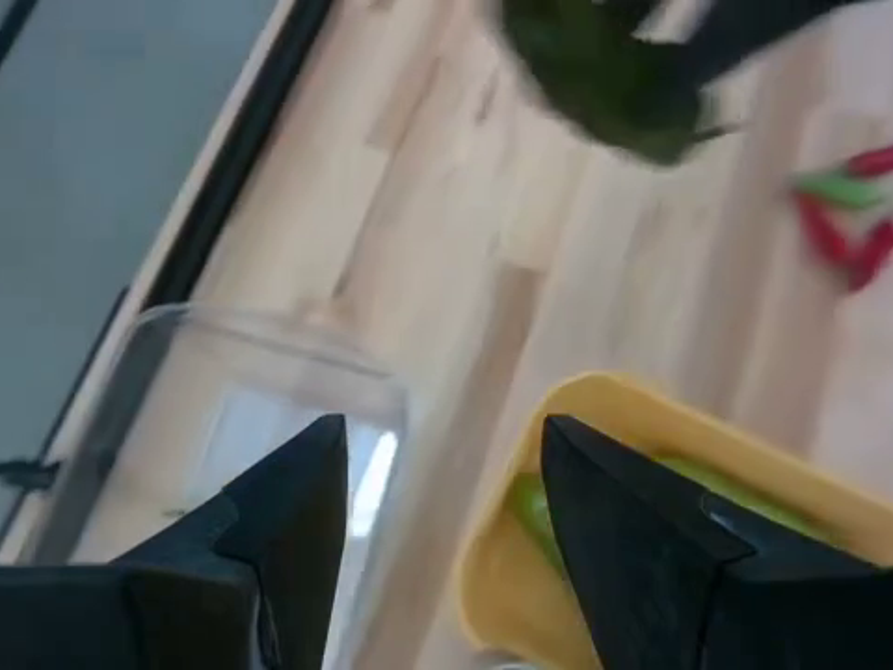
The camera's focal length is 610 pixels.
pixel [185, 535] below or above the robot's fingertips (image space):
below
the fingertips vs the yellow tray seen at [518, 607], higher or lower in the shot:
higher
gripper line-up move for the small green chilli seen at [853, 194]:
28.4cm to the right; 1.4cm up
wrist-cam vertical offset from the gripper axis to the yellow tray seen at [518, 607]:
19.6cm down
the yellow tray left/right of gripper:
right
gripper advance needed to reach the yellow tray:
16.5cm
